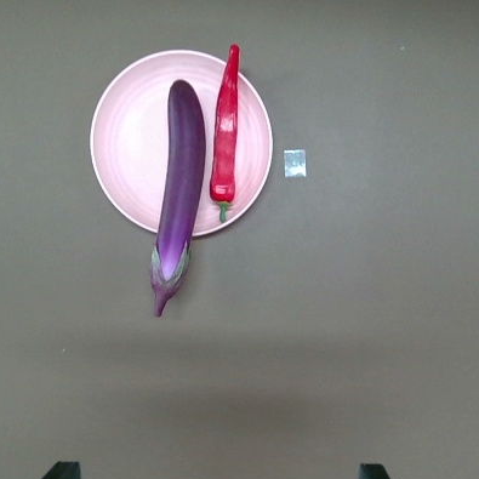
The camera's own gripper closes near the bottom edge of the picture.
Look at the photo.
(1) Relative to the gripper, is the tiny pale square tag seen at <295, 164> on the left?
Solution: no
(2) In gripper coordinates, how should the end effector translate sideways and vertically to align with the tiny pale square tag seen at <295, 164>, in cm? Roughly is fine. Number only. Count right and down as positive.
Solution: [6, -18]
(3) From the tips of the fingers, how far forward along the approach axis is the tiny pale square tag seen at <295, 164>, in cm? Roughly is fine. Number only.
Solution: 39
